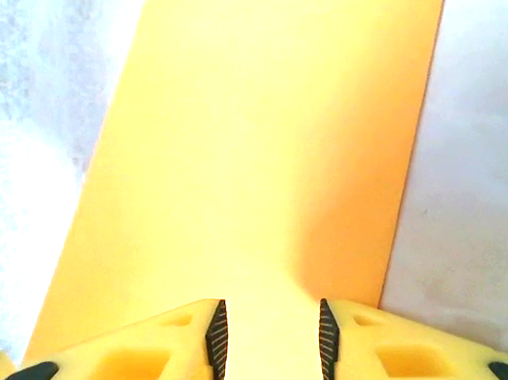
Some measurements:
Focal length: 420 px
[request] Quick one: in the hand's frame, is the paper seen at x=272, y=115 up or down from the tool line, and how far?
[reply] Jog 3.7 centimeters up.
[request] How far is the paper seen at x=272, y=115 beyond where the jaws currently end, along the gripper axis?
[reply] 3.2 centimeters from the fingertips.
